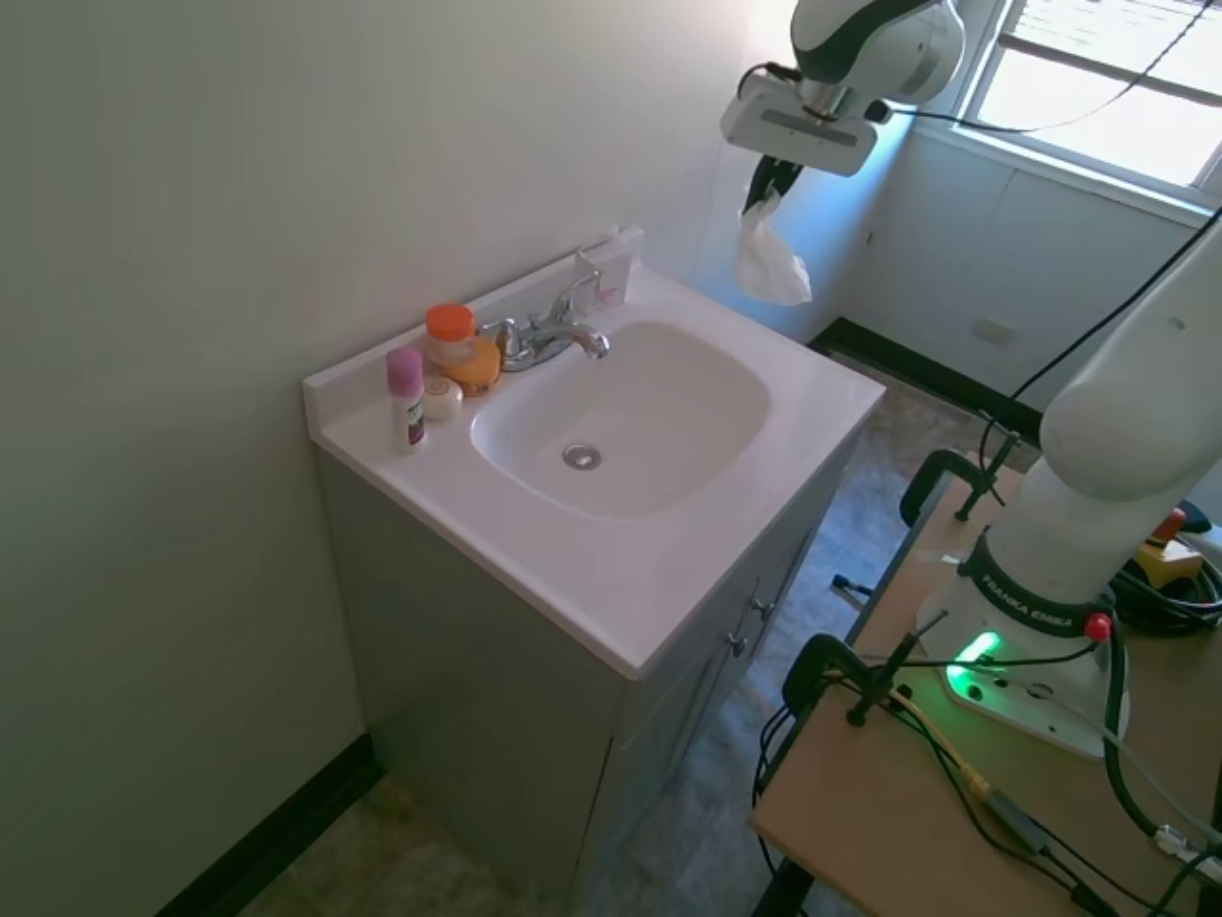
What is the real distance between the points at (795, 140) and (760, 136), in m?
0.046
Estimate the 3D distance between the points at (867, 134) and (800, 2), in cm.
23.6
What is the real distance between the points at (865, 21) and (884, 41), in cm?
4.6
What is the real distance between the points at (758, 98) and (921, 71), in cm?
18.5
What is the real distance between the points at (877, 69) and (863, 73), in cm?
1.3
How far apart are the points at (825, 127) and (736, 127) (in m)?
0.116
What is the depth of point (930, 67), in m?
0.754
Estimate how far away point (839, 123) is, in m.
0.913
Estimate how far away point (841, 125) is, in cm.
91.4
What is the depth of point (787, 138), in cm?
91.9
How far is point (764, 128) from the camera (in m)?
0.904
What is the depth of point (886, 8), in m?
0.668
